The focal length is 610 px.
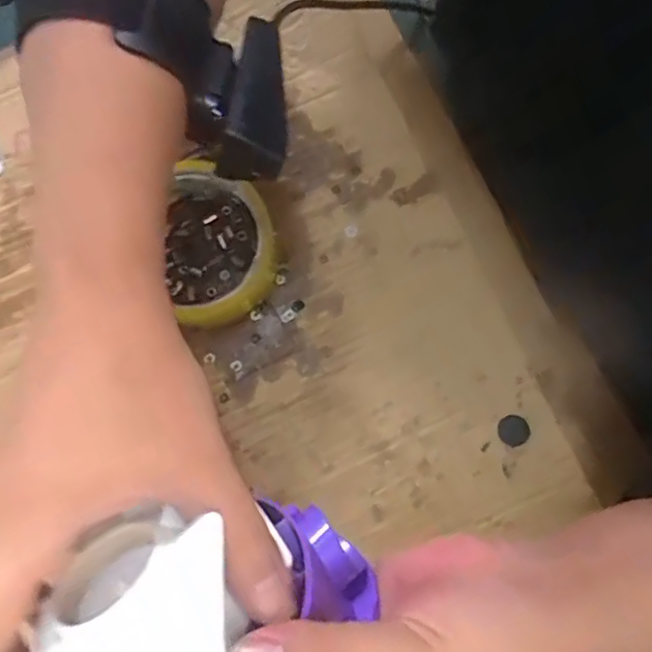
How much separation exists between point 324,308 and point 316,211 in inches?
2.47

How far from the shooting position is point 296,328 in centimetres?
37.9

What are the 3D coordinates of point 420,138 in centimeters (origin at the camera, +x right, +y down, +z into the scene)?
(6.0, -11.9, 38.5)

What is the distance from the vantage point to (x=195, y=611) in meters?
0.199

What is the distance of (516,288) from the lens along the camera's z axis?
1.216ft

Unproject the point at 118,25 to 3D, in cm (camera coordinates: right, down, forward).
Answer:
(-7.6, -11.1, 22.4)

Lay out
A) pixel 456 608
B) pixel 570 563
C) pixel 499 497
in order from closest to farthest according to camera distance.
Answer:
pixel 456 608 → pixel 570 563 → pixel 499 497

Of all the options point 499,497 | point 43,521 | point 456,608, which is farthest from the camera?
point 499,497

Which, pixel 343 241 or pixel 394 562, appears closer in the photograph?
pixel 394 562

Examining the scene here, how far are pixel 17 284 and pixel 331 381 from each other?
20.5 centimetres

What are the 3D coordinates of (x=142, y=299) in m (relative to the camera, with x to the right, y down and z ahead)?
(-0.062, -0.009, 0.206)

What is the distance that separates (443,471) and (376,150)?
0.670ft

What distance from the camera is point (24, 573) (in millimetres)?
187

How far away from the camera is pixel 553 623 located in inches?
8.68

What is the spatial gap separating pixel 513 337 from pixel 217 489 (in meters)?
0.227

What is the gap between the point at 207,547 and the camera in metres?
0.202

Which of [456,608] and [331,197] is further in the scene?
[331,197]

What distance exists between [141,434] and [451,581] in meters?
0.125

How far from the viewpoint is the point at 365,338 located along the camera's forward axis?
0.377m

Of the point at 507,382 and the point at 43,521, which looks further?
the point at 507,382

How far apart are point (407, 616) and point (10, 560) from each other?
12.9 centimetres

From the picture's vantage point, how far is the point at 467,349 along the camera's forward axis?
0.372 metres

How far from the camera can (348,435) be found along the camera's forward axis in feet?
1.206
